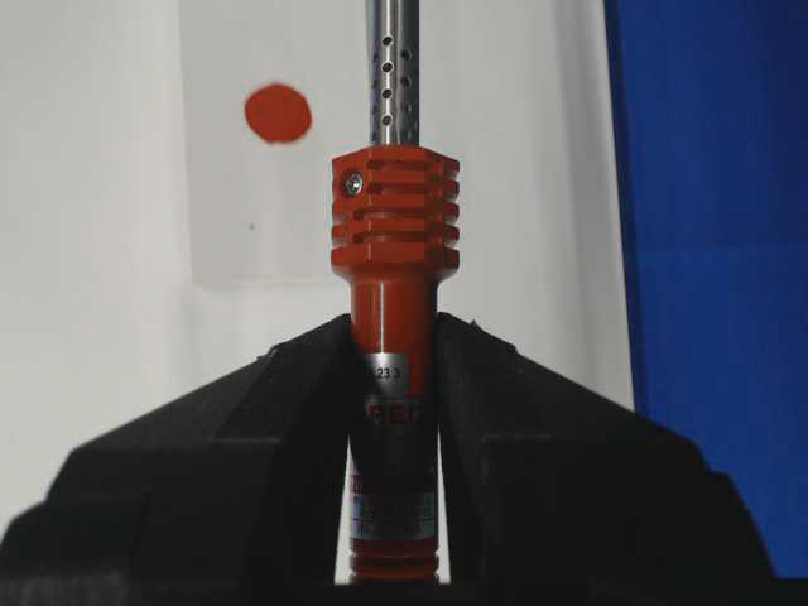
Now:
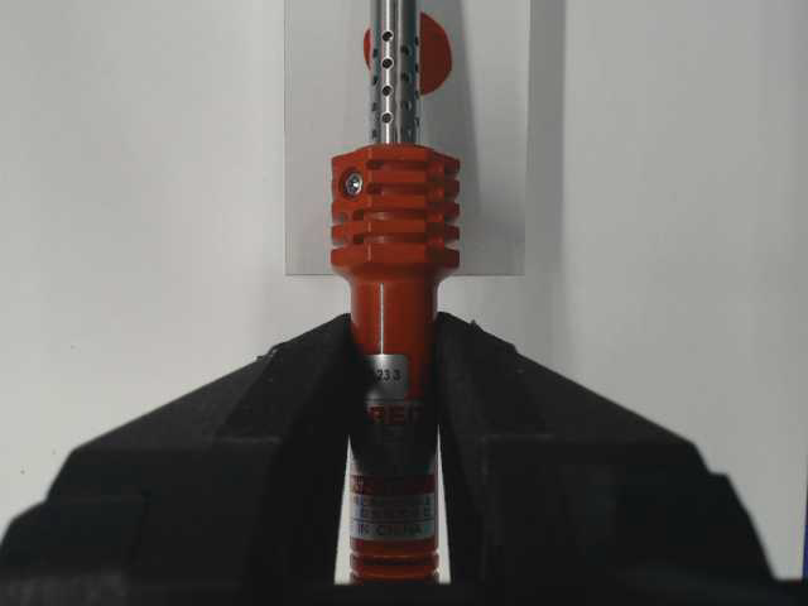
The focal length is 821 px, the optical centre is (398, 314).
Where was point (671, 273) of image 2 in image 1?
[505, 275]
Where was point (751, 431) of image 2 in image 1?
hidden
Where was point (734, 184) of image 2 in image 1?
[548, 204]
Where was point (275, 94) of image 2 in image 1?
[183, 151]
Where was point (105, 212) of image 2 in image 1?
[52, 248]
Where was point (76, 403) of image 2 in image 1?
[31, 401]
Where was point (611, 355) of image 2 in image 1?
hidden
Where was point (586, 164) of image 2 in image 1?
hidden
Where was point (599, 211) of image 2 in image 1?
hidden
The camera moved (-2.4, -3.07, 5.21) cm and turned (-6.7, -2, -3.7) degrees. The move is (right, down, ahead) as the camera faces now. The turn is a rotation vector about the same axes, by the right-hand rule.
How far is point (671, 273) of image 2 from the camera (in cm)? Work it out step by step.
Same point in image 1: (505, 275)
Lens distortion: small
Corrected for the turn = (505, 275) rotated by (6.7, 2, 3.7) degrees = (541, 185)
Disparity in x = 541 − 671 = -130 px
Pixels from centre = 541 − 398 = 143 px
Depth = (focal length × move right − pixels from centre × move ahead) / disparity = (821 × (-2.4) − 143 × 5.21) / (-130) = (-1970.4 − 745.03) / (-130) = -2715.43 / (-130) = 20.9 cm
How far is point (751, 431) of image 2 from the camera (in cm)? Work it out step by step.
Same point in image 1: hidden, so can't triangulate
Depth ≈ 21.6 cm
